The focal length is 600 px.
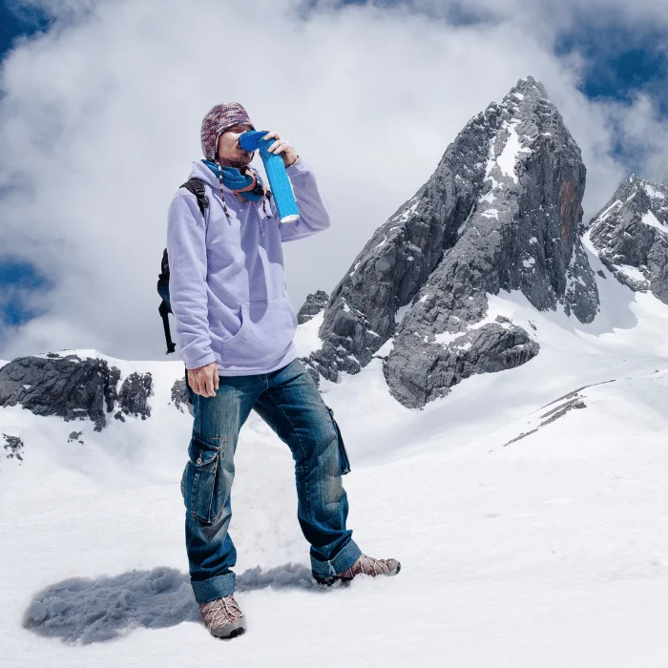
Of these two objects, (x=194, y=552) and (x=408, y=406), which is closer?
(x=194, y=552)

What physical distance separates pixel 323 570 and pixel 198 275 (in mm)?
1881

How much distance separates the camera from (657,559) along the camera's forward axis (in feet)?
10.5

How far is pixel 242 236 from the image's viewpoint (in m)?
3.62

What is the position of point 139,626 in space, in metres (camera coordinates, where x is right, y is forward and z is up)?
(-1.03, 3.19, -1.55)

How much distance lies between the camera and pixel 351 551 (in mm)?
3588

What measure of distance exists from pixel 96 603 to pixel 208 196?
2580 millimetres

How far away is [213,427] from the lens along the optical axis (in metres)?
3.34

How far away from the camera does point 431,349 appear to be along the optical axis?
79125 millimetres

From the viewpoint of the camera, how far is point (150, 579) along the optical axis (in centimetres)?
422

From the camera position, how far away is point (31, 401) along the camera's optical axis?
76.1 metres

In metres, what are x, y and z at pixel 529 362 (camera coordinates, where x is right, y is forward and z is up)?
(23.59, 72.62, -3.40)

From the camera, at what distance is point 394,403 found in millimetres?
77312

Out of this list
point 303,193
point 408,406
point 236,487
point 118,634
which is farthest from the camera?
point 408,406

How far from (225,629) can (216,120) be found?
2852mm

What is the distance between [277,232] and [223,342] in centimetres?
85

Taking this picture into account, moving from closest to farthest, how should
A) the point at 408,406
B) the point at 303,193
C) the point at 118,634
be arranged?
the point at 118,634 < the point at 303,193 < the point at 408,406

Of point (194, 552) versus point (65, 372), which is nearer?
point (194, 552)

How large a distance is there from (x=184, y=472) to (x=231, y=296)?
3.41ft

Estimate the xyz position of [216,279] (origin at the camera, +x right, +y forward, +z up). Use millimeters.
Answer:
(-680, 3467, 317)

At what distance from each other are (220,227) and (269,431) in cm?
6288

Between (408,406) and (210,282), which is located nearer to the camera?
(210,282)

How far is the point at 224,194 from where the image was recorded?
3.62 m
